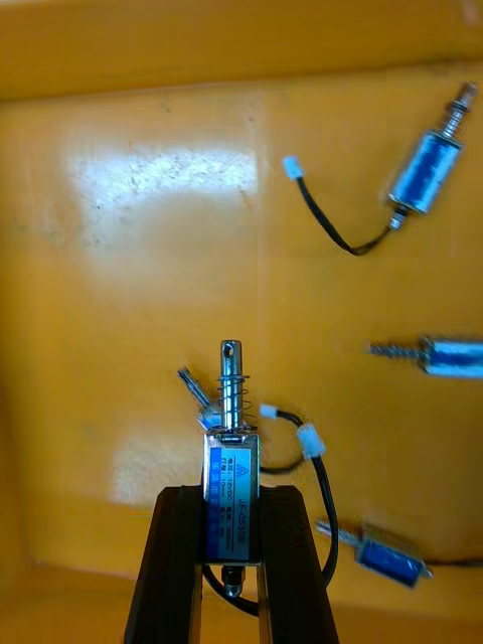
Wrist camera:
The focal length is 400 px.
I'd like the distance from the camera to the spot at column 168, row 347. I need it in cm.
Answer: 20.3 cm or so.
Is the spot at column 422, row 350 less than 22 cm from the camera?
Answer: Yes.
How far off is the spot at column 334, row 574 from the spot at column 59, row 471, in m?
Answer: 0.165 m or so.
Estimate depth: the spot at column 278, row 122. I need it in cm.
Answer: The camera is 17.4 cm from the spot at column 278, row 122.
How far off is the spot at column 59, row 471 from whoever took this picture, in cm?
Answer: I'd estimate 23.0 cm.
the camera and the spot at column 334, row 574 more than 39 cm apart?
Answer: No.
